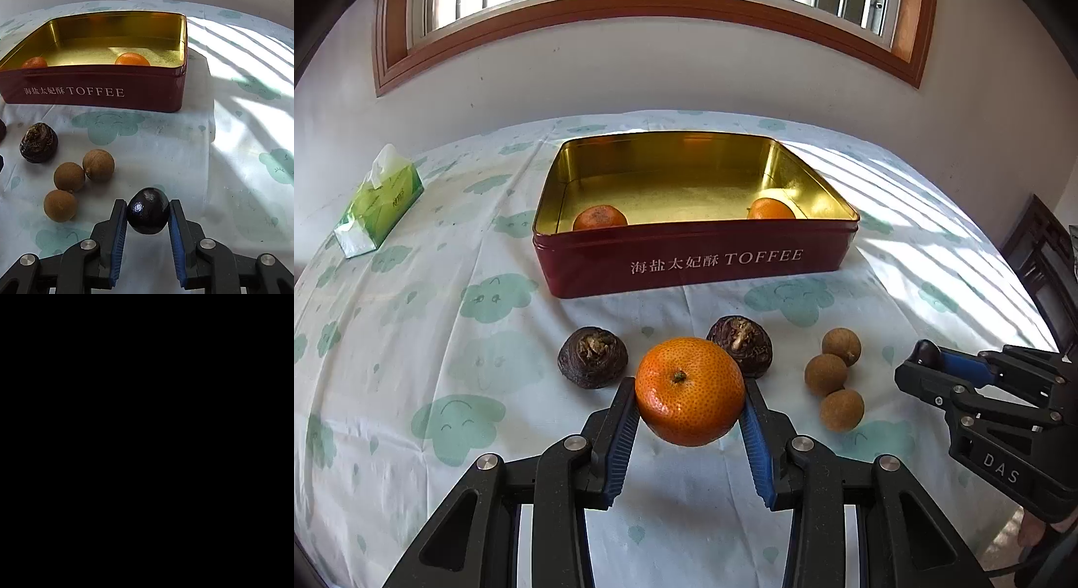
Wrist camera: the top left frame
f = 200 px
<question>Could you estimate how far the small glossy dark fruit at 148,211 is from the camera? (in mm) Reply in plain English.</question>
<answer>From the viewpoint of this photo, the small glossy dark fruit at 148,211 is 106 millimeters away.</answer>
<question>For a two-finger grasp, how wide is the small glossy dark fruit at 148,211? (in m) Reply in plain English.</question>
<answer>The span of the small glossy dark fruit at 148,211 from edge to edge is 0.027 meters.</answer>
